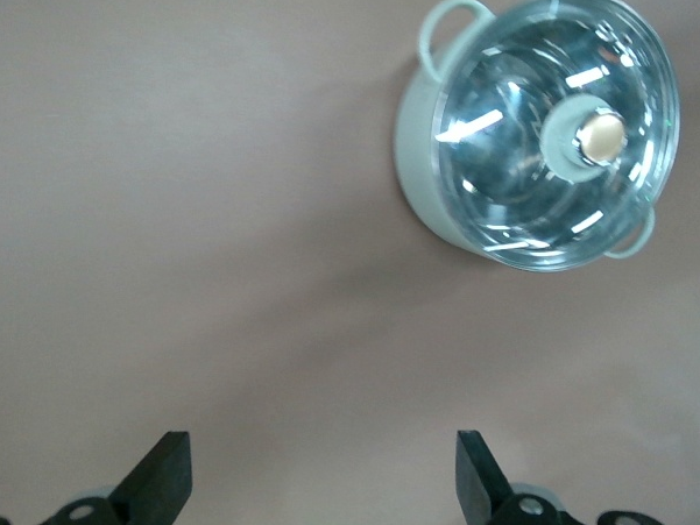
Input: How far back from the lens is pixel (285, 357)?
Output: 21.4 in.
Input: In this image, is pixel (36, 118) over 23 in away from the camera?
Output: No.
Input: Depth reading at pixel (601, 119)?
Output: 13.5 in.
Input: Along the viewing direction, how far away is pixel (103, 22)?
Output: 17.1 in.
Input: Pixel (468, 200) and pixel (2, 414): how much farther off is the second one?
Output: 3.5 in.
Input: Pixel (653, 479) is how far from the camera?
Output: 27.6 in.
Input: Distance, pixel (468, 200) to pixel (103, 22)?
Output: 15.2 in.
